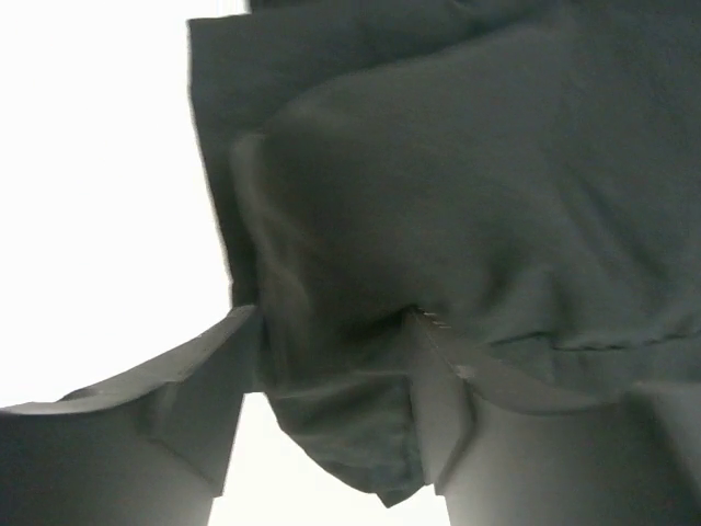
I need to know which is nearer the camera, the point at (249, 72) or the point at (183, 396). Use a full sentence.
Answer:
Of the point at (249, 72) and the point at (183, 396), nearest the camera position is the point at (183, 396).
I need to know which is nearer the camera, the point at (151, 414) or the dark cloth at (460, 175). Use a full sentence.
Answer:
Of the point at (151, 414) and the dark cloth at (460, 175), nearest the camera position is the point at (151, 414).
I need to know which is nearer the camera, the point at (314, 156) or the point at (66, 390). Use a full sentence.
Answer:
Of the point at (314, 156) and the point at (66, 390), nearest the camera position is the point at (314, 156).
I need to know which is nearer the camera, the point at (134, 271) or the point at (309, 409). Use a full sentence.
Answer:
Of the point at (134, 271) and the point at (309, 409), nearest the camera position is the point at (309, 409).
